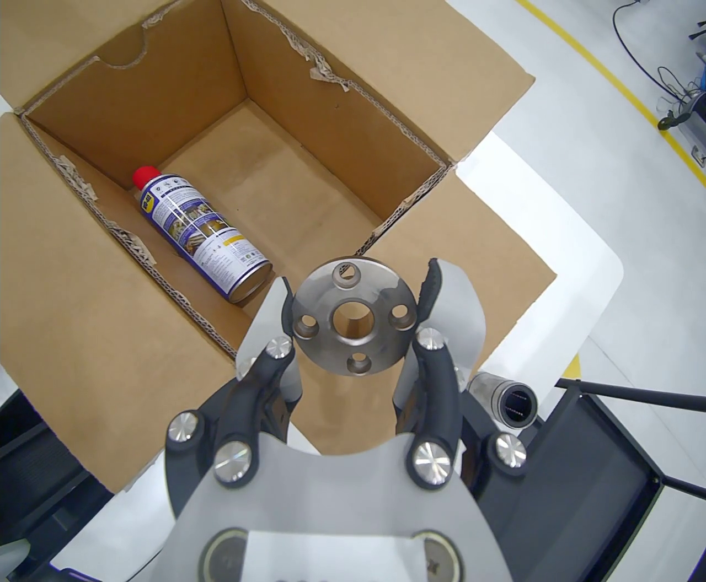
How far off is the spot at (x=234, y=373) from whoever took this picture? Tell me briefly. Around 17.8 centimetres.
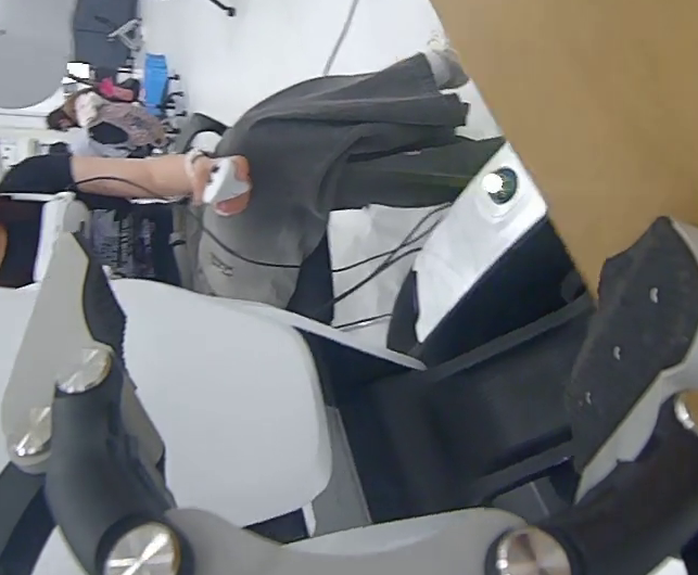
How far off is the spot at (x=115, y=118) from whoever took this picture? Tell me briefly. Around 366.4 centimetres.
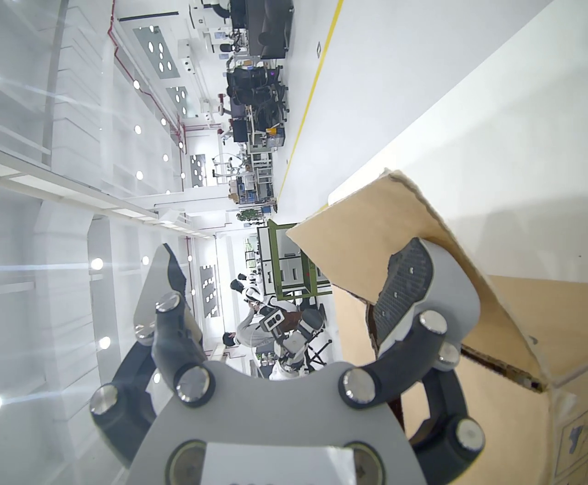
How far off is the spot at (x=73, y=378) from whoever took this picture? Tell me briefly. Around 343.4 centimetres.
